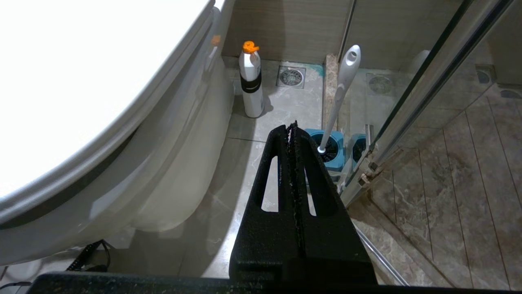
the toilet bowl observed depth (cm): 33.1
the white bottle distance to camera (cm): 65.6
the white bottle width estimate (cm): 5.4
